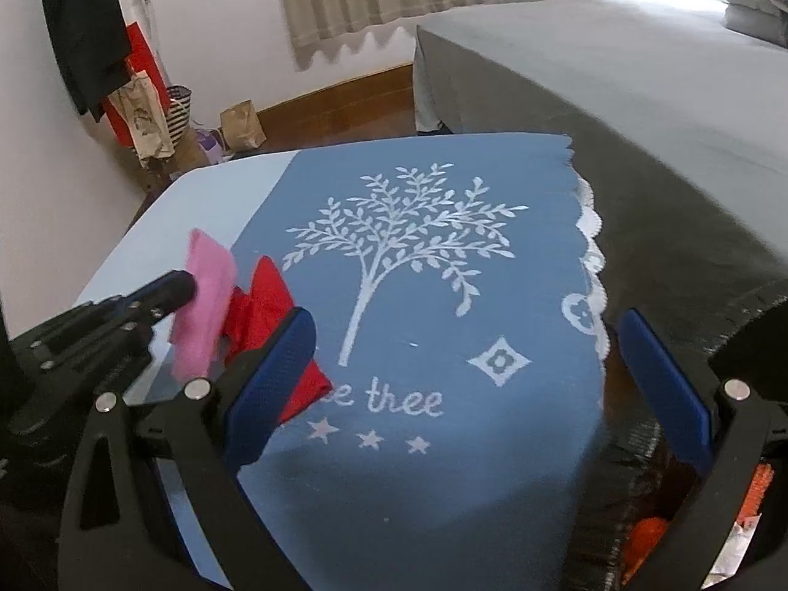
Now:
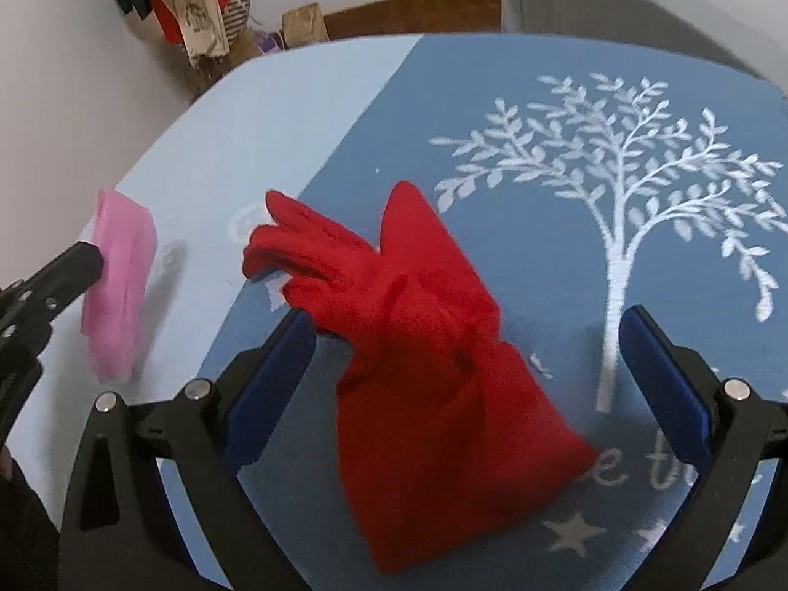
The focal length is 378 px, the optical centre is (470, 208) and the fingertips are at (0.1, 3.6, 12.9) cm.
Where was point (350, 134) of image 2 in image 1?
[243, 229]
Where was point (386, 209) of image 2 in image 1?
[255, 272]
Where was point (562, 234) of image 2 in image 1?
[342, 276]
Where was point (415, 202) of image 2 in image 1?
[267, 267]
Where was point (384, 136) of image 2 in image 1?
[261, 230]
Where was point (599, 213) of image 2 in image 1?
[364, 263]
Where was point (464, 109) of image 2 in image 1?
[310, 206]
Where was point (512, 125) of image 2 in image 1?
[333, 214]
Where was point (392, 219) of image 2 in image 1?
[255, 277]
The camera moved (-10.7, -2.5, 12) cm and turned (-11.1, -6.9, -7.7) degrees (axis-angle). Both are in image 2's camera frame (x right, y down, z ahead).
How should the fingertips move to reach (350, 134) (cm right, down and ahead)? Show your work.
Same point in image 1: (243, 229)
Lens distortion: too large to triangulate
Estimated depth ≈ 23.9 cm
Right of the camera ≈ -7.9 cm
Down from the camera ≈ -5.0 cm
From the fingertips = (right, down, depth) - fingertips = (-7.9, -5.0, 23.9) - (0.1, 3.6, 12.9) = (-8.0, -8.6, 11.0) cm
Is that point where the fingertips would close? no
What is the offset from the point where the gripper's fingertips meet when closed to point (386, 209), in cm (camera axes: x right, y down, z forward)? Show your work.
Same point in image 1: (255, 272)
Lens distortion: too large to triangulate
Estimated depth ≈ 17.7 cm
Right of the camera = (x - centre x) * depth / focal length = (386 - 470) * 17.7 / 378 = -3.9 cm
Down from the camera = (y - centre y) * depth / focal length = (209 - 208) * 17.7 / 378 = 0.0 cm
From the fingertips = (right, down, depth) - fingertips = (-3.9, 0.0, 17.7) - (0.1, 3.6, 12.9) = (-4.0, -3.6, 4.8) cm
Is that point where the fingertips would close? no
